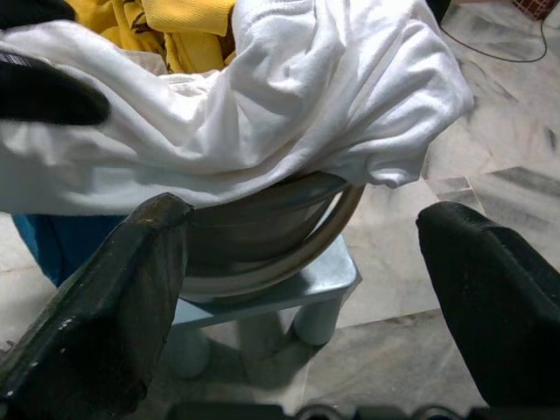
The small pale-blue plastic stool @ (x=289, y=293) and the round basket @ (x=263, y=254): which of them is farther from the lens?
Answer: The small pale-blue plastic stool is the farther one.
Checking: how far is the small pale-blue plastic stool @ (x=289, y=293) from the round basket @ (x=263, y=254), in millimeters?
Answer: roughly 181 mm
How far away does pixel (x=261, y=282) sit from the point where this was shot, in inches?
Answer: It's roughly 13.0 in from the lens.
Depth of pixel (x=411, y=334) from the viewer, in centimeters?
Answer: 75.2 cm or so.
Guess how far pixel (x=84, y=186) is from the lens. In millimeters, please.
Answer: The depth is 189 mm.
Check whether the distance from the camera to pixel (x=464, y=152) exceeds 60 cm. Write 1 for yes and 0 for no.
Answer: 1
